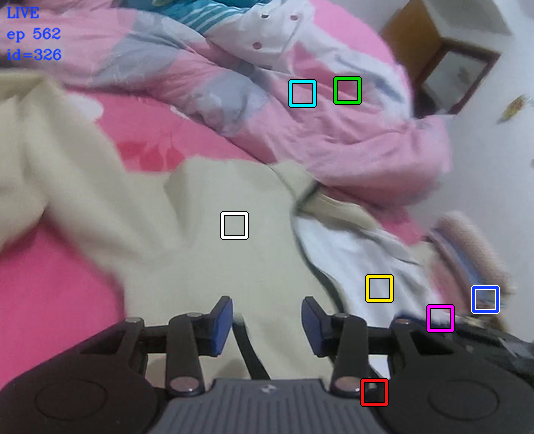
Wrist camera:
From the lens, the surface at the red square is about 0.06 meters away.
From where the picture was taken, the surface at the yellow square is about 0.39 meters away.
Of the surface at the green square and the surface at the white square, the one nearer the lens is the surface at the white square.
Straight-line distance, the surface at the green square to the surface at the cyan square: 0.13 meters.
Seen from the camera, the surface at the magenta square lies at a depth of 0.43 meters.
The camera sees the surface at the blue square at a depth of 0.54 meters.
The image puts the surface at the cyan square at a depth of 0.63 meters.
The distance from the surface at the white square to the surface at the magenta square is 0.42 meters.
